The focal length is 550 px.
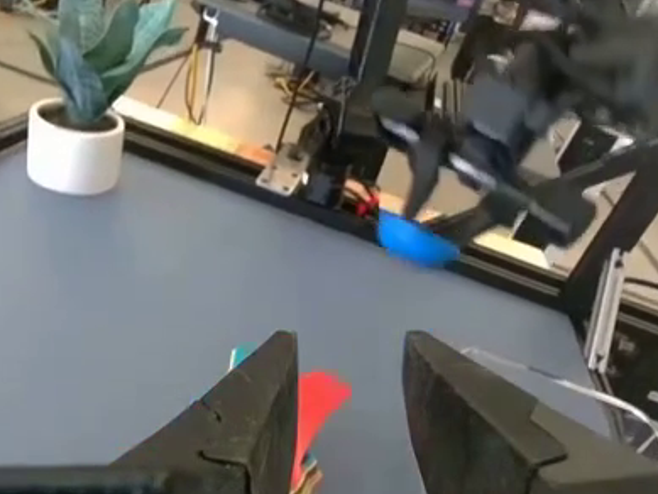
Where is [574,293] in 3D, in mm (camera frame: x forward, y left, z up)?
(710, -312, -60)

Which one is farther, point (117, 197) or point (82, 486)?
point (117, 197)

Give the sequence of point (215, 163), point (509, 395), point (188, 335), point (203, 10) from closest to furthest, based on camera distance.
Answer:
point (509, 395)
point (188, 335)
point (215, 163)
point (203, 10)

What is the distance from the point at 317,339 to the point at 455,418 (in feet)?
1.421

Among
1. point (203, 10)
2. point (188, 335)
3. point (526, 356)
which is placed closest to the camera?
point (188, 335)

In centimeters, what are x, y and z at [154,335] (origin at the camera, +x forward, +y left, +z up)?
(44.3, 14.4, -7.3)

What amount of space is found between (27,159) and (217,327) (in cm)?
30.8

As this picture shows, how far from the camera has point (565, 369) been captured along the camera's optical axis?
59.6 cm

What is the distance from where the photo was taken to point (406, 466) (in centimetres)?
41.1

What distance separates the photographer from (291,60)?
1.047 meters

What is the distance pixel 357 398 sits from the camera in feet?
1.495

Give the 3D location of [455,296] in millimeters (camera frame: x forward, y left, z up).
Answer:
(657, -150, -60)

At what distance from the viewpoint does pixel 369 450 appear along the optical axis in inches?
16.20

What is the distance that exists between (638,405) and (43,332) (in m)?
0.739

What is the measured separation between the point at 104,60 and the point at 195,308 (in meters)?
0.269

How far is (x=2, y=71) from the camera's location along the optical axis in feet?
9.870

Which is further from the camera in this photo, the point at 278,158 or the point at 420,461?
the point at 278,158

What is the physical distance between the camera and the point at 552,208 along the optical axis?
0.408 metres

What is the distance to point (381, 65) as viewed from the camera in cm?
64.4

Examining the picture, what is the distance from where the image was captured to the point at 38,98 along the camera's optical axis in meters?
2.856

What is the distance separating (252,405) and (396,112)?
0.396 metres

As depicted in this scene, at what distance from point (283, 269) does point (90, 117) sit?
266 mm

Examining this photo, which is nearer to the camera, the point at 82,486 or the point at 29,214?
the point at 82,486
